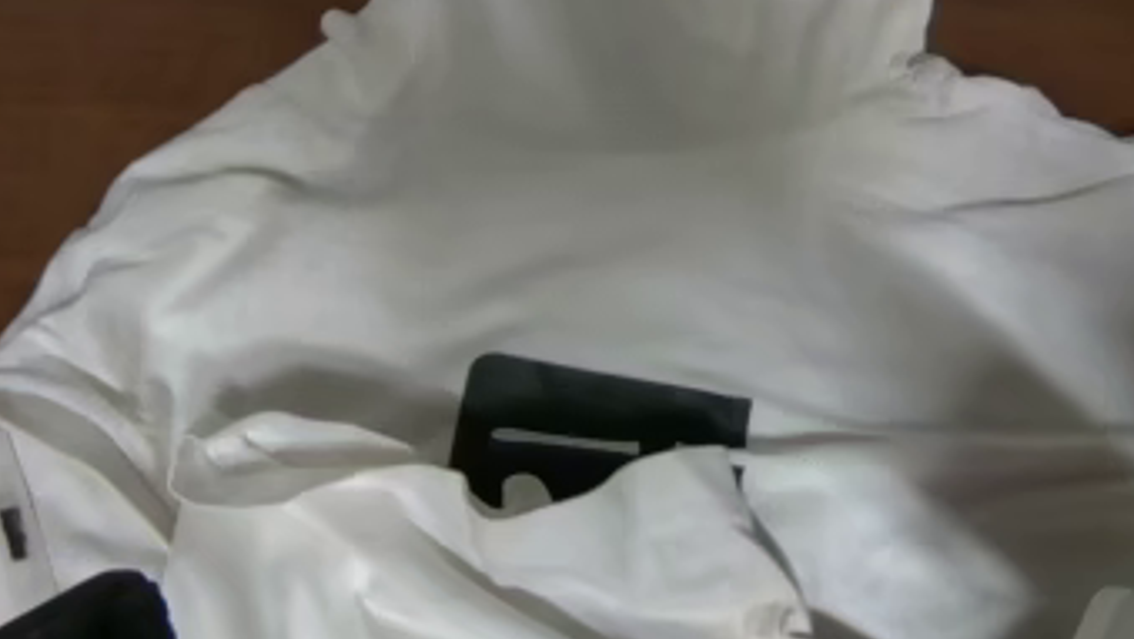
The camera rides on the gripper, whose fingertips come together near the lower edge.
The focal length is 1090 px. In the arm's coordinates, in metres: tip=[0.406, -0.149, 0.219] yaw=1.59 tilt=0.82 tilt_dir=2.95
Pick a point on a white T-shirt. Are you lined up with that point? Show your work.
White T-shirt: at (1118, 359)
Going straight down, the gripper lands at: (505, 620)
Offset right in the image ≈ 0.198 m
Offset up in the image ≈ 0.084 m
Image right, in the arm's axes = (cos(yaw), sin(yaw)) = (cos(1.59), sin(1.59)) = (-0.019, 1.000)
Image up, in the arm's axes = (-sin(yaw), cos(yaw)) = (-1.000, -0.019)
Move = offset right · image right + offset up · image up = 0.198 · (-0.019, 1.000) + 0.084 · (-1.000, -0.019) = (-0.088, 0.196) m
Goal = tip + move = (0.406, -0.149) + (-0.088, 0.196) = (0.318, 0.047) m
Distance to move = √((-0.088)² + 0.196²) = 0.215 m
Lined up (within 0.02 m)? 0.215 ≥ 0.02, so no
